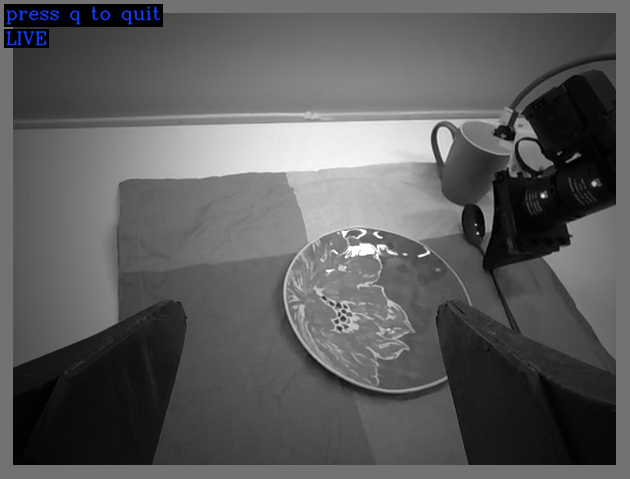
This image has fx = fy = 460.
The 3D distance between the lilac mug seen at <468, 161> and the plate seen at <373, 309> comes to 25.1 cm.
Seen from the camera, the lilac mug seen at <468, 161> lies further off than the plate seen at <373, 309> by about 10.3 cm.
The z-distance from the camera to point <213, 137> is 67.7 cm.
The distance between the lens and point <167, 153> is 63.5 cm.
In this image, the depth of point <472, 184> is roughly 63.2 cm.
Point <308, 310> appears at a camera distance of 48.7 cm.
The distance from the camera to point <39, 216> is 52.6 cm.
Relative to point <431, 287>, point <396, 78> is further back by 23.6 cm.
